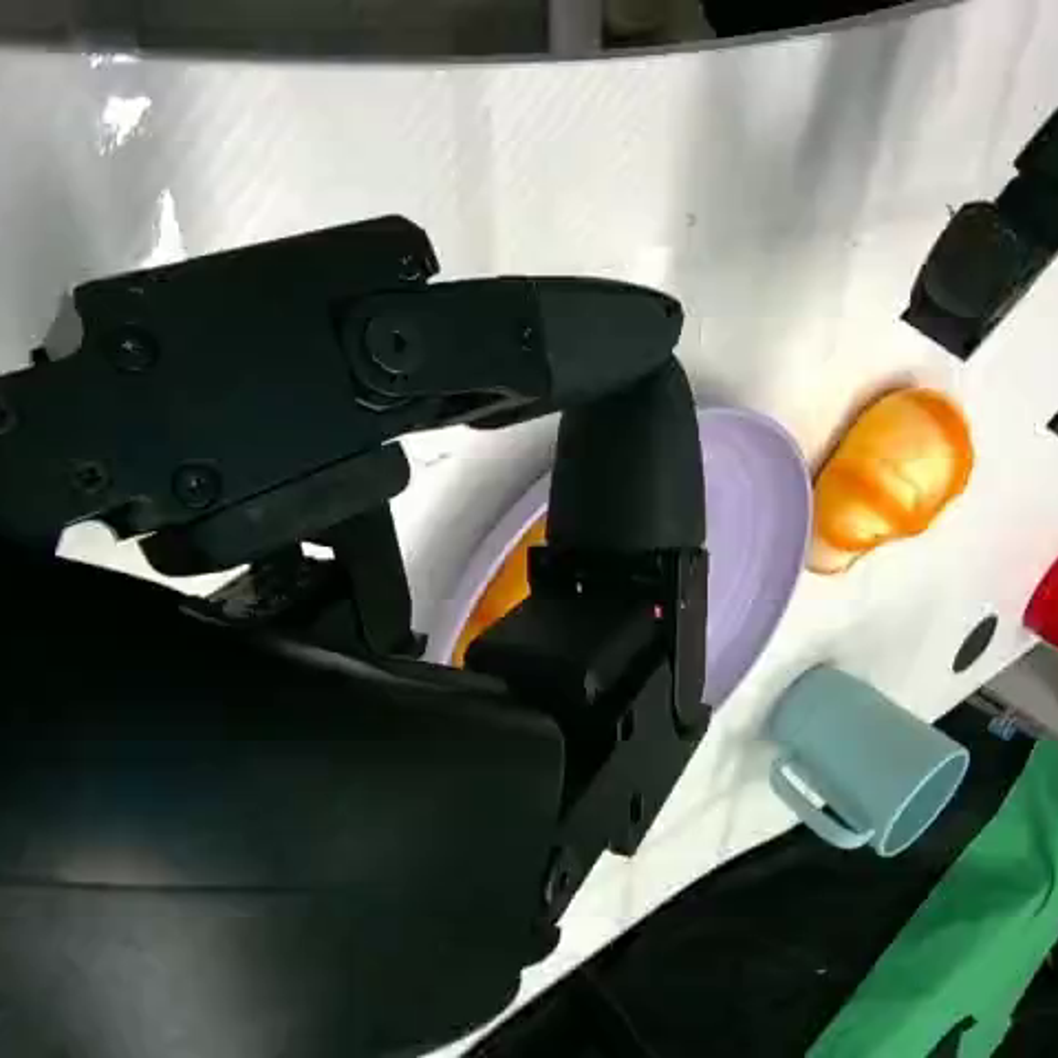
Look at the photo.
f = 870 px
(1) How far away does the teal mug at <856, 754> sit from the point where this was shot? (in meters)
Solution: 0.485 m
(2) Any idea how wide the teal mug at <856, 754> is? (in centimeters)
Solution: 10.8 cm
